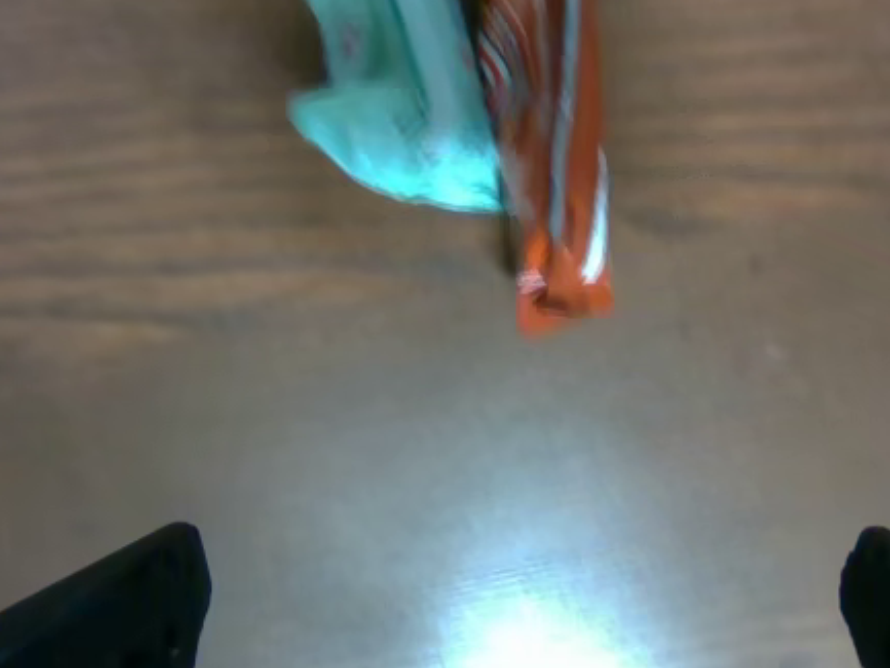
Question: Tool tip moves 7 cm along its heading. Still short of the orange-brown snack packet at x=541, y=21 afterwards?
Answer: yes

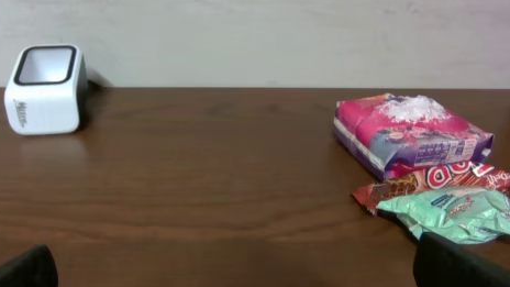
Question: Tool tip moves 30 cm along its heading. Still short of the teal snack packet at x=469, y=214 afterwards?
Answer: no

